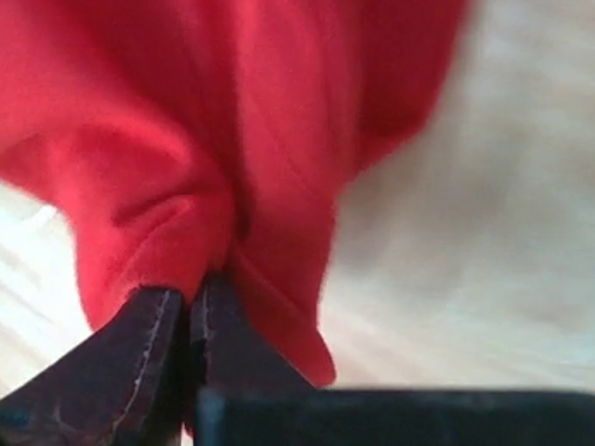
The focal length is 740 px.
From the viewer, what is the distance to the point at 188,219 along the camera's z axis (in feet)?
0.47

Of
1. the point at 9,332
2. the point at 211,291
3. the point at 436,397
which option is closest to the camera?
the point at 436,397

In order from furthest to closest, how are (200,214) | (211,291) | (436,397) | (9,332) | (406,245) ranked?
1. (9,332)
2. (406,245)
3. (200,214)
4. (211,291)
5. (436,397)

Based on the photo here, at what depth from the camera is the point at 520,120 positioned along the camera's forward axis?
14.8cm

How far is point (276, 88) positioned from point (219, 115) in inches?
0.67

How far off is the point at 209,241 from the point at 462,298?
6.3 centimetres

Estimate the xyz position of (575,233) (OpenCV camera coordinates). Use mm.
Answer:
(55, 2, 153)

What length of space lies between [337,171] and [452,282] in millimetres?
42

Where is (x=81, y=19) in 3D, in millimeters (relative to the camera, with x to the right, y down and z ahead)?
(-48, -45, 157)

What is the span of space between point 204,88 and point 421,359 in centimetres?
8.5

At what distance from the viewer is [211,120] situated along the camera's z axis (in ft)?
0.51

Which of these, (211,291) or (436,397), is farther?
(211,291)

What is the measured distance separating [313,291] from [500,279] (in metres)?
0.04

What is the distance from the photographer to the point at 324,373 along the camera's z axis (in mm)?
157

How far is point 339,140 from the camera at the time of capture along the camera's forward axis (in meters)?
0.15

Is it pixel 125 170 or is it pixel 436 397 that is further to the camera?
pixel 125 170

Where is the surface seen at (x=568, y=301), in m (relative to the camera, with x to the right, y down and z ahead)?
(0.056, 0.016, 0.160)

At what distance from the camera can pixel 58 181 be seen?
0.516ft

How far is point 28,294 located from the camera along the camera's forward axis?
0.25 meters

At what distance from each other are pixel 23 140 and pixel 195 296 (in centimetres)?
6.5

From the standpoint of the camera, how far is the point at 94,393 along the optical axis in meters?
0.08

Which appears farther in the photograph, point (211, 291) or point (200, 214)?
point (200, 214)

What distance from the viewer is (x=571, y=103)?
0.468 feet
